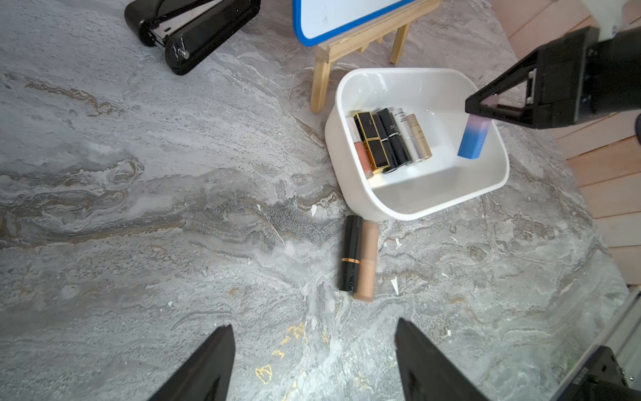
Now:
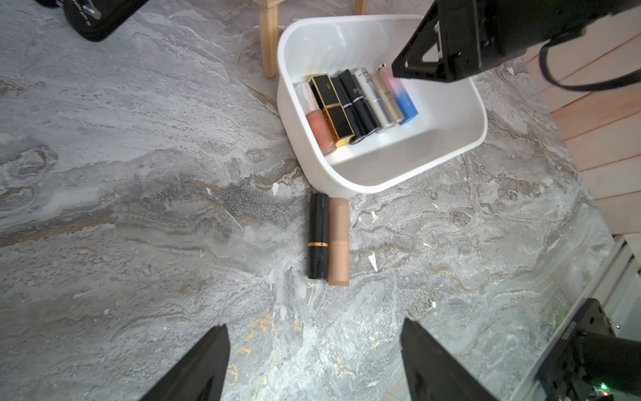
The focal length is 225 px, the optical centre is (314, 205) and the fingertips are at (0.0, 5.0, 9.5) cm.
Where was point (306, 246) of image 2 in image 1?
[338, 264]
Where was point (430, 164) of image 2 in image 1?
[459, 199]
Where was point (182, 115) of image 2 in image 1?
[242, 140]
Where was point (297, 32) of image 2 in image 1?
[353, 78]
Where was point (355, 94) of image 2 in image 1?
[392, 130]
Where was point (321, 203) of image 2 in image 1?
[356, 223]
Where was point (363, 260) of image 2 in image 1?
[386, 283]
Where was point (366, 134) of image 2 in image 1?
[398, 166]
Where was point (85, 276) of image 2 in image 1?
[156, 271]
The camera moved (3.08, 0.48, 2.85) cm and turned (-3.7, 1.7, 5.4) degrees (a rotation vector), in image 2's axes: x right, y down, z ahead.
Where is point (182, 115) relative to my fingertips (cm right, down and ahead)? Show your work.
Match in image 1: (242, 140)
Lens distortion: small
Without the rotation = (242, 140) rotated by (3.7, -1.7, -5.4) degrees = (226, 131)
Disparity in x = 226 - 182 = 44 px
Pixels from centre = 226 - 314 = -88 px
Depth = (focal length * move right - pixels from centre * move ahead) / disparity = (225 * 3.08 - (-88) * 2.85) / 44 = (693 - (-250.8)) / 44 = 943.8 / 44 = 21.4 cm
Right of the camera: about -12.5 cm
Down from the camera: about -8.0 cm
Offset = (right, down, depth) - fingertips = (-12.5, -8.0, 21.4) - (0.0, 5.0, 9.5) = (-12.5, -13.0, 11.9) cm
Between the fingers? no
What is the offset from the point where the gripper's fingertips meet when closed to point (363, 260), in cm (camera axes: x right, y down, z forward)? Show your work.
Match in image 1: (386, 283)
Lens distortion: small
Without the rotation = (386, 283) rotated by (3.7, -1.7, -5.4) degrees = (384, 260)
Disparity in x = 384 - 363 = 21 px
Pixels from centre = 384 - 314 = 70 px
Depth = (focal length * move right - pixels from centre * move ahead) / disparity = (225 * 3.08 - 70 * 2.85) / 21 = (693 - 199.5) / 21 = 493.5 / 21 = 23.5 cm
Right of the camera: about 5.1 cm
Down from the camera: about 5.4 cm
Offset = (right, down, depth) - fingertips = (5.1, 5.4, 23.5) - (0.0, 5.0, 9.5) = (5.1, 0.4, 14.0) cm
Between the fingers? no
